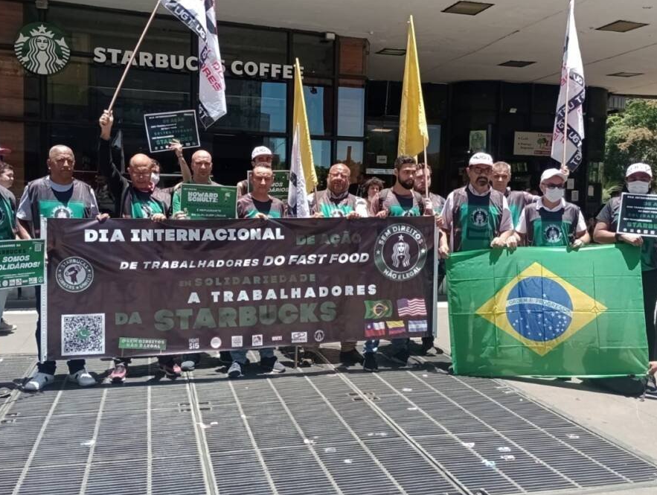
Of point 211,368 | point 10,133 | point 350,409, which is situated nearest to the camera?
point 350,409

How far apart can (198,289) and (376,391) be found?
175cm

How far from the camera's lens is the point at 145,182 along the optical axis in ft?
17.7

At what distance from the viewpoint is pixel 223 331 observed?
17.8ft

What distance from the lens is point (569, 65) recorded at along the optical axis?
6.07 m

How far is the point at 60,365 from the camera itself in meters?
5.76

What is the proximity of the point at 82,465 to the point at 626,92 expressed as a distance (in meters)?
18.7

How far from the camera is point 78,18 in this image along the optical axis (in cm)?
1030

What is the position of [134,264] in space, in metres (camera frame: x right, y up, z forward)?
(-1.63, -0.14, 5.21)

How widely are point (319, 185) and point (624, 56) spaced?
284 inches

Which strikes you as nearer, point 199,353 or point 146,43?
point 199,353

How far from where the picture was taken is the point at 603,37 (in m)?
11.7

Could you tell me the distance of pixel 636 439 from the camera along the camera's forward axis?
444cm

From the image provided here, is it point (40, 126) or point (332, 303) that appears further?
point (40, 126)

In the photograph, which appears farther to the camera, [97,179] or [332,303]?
[97,179]

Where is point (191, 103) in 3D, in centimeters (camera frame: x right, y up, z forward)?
(-245, 257, 1105)

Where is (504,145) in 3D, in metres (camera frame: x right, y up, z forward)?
(4.76, 2.76, 16.81)

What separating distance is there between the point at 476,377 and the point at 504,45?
8.96 m

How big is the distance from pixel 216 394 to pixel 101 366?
144 centimetres

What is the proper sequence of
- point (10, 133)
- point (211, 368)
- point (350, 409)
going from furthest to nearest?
point (10, 133)
point (211, 368)
point (350, 409)

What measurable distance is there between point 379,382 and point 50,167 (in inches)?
131

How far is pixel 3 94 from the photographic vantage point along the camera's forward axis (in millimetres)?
9881

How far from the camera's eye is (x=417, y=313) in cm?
590
